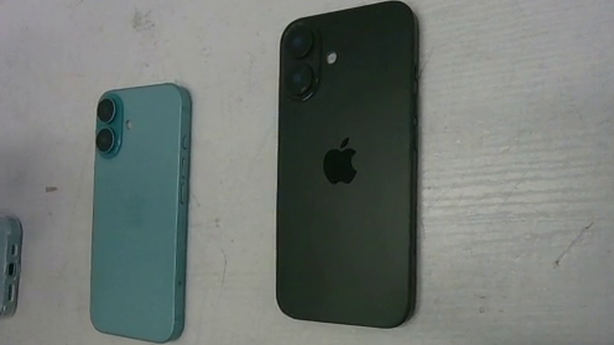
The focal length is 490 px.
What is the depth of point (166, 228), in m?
0.250
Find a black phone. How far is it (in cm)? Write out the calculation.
Location: (348, 162)
Edges: (345, 322), (349, 8)
Apparent span = sqrt((349 - 345)^2 + (322 - 8)^2) = 314 px
True span ≈ 12.9 cm
Distance = focal length * true span / apparent span = 490 * 12.9 / 314 = 20.1 cm
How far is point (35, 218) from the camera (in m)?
0.302
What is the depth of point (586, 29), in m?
0.163
